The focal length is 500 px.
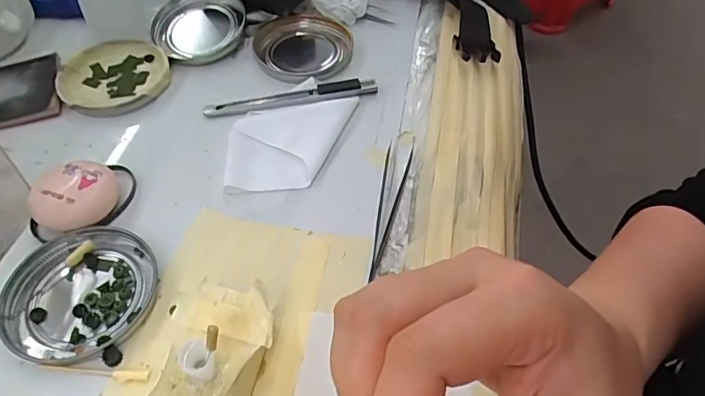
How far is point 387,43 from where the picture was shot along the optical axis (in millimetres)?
419

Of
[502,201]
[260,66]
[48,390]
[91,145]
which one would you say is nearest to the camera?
[48,390]

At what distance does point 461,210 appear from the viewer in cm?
30.8

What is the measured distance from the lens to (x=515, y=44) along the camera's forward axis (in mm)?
417

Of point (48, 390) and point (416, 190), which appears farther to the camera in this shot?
point (416, 190)

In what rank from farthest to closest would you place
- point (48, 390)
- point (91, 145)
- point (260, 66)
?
point (260, 66)
point (91, 145)
point (48, 390)

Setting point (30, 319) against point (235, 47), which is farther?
point (235, 47)

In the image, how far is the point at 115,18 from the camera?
40.7cm

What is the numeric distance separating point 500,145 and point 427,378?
243mm

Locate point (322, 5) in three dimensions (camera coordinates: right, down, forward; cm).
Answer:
(-2.6, -16.3, 42.6)

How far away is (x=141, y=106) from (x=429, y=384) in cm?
32.0

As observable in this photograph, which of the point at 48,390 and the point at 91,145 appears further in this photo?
the point at 91,145

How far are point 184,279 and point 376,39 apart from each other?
255mm

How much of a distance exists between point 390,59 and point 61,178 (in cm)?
25.1

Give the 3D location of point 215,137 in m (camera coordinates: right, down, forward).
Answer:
(-0.095, -0.042, 0.348)

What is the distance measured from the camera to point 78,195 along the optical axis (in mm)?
292

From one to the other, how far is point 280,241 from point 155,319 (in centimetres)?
8.0

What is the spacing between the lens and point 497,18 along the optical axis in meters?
0.43

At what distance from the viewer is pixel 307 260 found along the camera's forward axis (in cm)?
29.1

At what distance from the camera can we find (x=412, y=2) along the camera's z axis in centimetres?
45.8

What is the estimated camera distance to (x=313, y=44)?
428 millimetres

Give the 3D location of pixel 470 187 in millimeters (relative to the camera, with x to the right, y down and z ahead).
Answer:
(74, -7, 318)

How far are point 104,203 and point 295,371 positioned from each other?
154 millimetres
